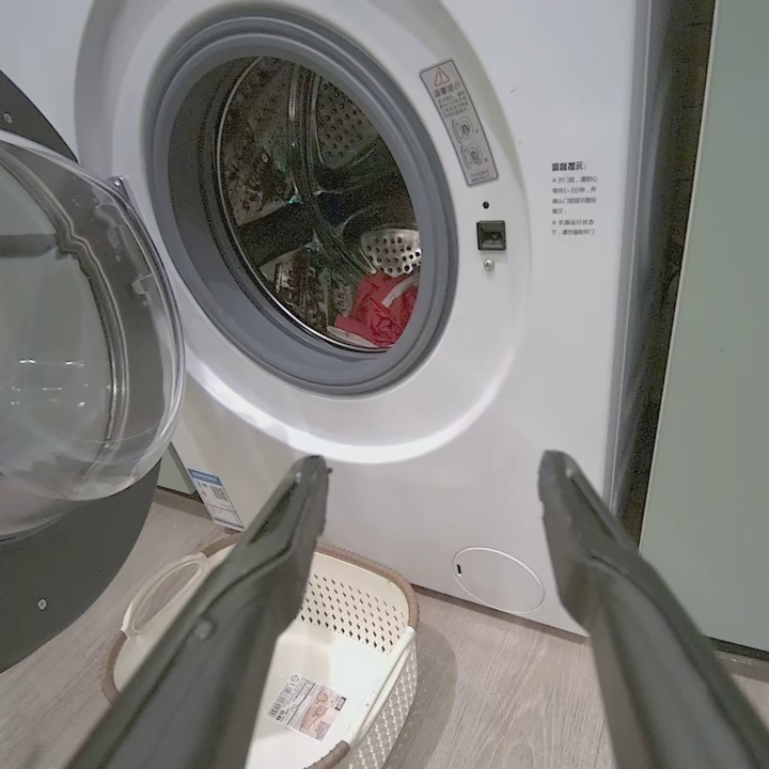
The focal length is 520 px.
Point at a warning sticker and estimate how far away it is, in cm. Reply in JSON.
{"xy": [441, 76], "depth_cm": 34.6}
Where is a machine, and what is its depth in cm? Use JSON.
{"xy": [288, 177], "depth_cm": 74.0}
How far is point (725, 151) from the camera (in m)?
0.300
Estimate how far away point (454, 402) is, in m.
0.502
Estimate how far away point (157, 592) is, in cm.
57.1
